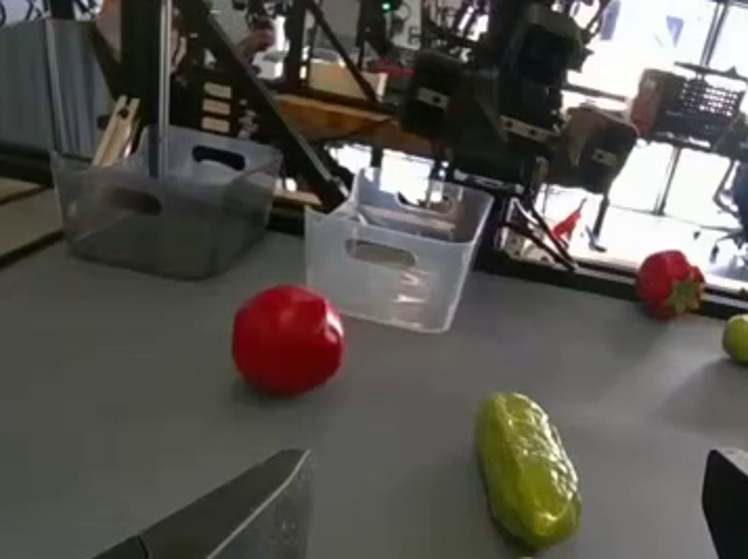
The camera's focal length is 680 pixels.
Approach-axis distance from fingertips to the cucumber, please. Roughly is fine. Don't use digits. Two hundred seventeen millimetres
